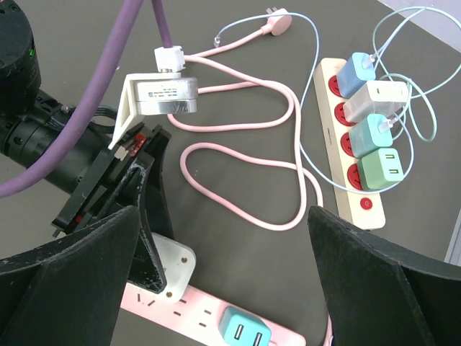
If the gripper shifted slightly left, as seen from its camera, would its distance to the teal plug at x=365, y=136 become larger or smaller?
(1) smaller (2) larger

2

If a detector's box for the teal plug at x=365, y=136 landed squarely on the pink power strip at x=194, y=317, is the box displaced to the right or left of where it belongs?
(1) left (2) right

1

